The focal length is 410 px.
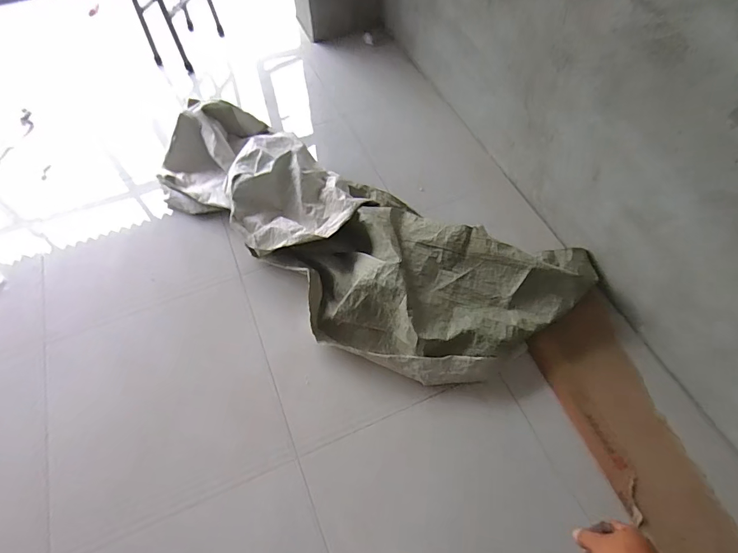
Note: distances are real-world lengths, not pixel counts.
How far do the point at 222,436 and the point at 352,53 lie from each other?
7.252 feet

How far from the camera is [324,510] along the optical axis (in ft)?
4.283

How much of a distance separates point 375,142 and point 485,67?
38.37 inches

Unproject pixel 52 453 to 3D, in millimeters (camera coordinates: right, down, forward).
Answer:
(-1042, 582, 1342)

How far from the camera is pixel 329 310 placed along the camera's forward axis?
154.3cm

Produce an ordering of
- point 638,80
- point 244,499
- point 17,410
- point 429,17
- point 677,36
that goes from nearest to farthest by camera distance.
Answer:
1. point 677,36
2. point 638,80
3. point 244,499
4. point 17,410
5. point 429,17

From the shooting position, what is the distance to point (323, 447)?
139.0 cm

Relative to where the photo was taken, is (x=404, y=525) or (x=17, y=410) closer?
(x=404, y=525)

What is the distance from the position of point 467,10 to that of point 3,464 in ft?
8.542

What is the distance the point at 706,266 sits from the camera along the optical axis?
1.186 m

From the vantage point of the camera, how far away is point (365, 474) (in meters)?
1.342

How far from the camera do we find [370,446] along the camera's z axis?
137.3 cm

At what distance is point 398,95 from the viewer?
8.020ft

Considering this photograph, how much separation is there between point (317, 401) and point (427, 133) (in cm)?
172.5

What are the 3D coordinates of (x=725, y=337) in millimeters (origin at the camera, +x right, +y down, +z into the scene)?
(1107, 190, 1266)

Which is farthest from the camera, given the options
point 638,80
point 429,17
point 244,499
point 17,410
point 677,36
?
point 429,17

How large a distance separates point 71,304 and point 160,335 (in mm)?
362

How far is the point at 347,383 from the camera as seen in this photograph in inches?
56.83

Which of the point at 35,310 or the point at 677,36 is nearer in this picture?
the point at 677,36

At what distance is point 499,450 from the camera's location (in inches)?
53.60

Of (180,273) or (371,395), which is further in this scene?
(180,273)

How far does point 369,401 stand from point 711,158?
123.3 cm

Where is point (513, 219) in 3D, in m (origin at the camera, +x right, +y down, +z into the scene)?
(0.683, -0.269, 1.929)
